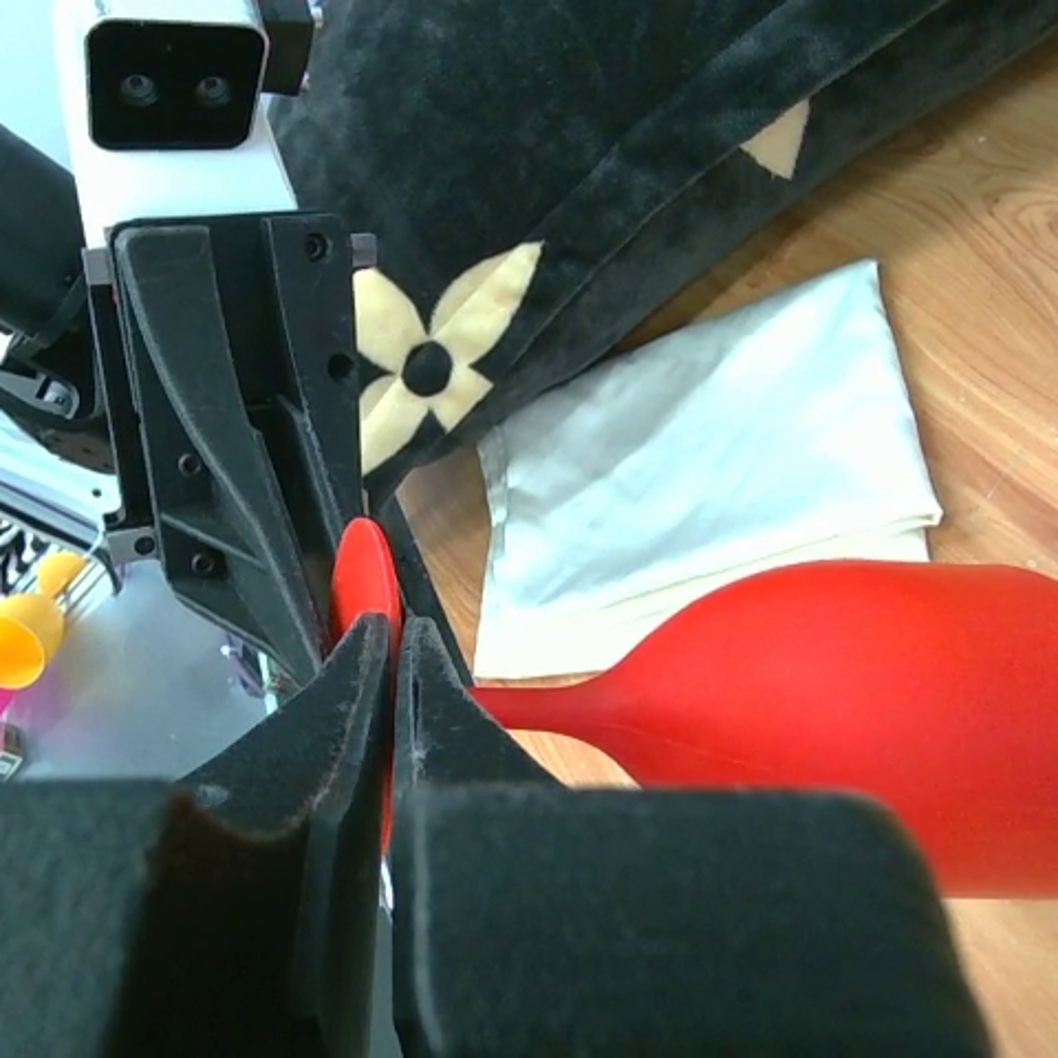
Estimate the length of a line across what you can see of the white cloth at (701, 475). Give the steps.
Actual size ≈ 23.2 cm
Edge pixels: (489, 548), (909, 405)
Size in the image = sqrt((909 - 489)^2 + (548 - 405)^2) = 444 px
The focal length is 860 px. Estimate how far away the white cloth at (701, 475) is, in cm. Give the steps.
Distance from the camera = focal length * actual size / size in the image = 860 * 23.2 / 444 = 44.9 cm
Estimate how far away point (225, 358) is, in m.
0.207
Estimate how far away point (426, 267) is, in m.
0.449
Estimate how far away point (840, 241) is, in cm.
47.3
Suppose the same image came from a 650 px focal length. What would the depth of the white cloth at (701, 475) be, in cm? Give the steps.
Distance from the camera = focal length * actual size / size in the image = 650 * 23.2 / 444 = 34.0 cm
